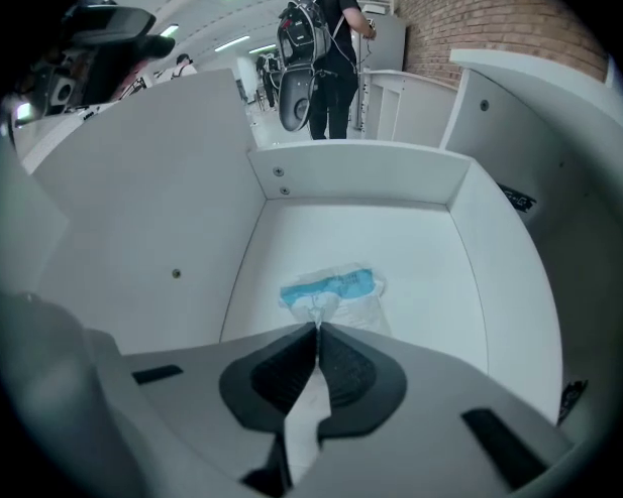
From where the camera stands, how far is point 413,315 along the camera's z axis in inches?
5.15

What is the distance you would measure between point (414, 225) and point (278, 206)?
0.635 feet

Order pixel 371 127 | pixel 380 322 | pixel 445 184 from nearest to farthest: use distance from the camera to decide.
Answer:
pixel 380 322, pixel 445 184, pixel 371 127

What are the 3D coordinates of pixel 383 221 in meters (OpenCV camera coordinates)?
(0.094, -0.037, 0.187)

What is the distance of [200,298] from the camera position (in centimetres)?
12.1

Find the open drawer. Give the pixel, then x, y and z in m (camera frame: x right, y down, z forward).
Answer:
[356, 179], at (0.059, -0.091, 0.186)

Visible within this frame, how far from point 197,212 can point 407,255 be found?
0.220 m

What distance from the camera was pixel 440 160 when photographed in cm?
13.7

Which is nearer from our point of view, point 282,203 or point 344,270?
point 344,270

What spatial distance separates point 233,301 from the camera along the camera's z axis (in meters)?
0.163

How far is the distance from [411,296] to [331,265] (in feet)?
0.306

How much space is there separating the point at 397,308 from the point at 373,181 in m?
0.158

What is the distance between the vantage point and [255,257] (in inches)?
7.31

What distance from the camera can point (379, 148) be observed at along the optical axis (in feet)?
0.479

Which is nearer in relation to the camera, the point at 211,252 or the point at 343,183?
the point at 211,252

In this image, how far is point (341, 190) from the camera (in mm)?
203

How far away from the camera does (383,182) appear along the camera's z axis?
0.598ft

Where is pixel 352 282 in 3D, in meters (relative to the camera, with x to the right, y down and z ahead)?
(0.043, 0.035, 0.152)
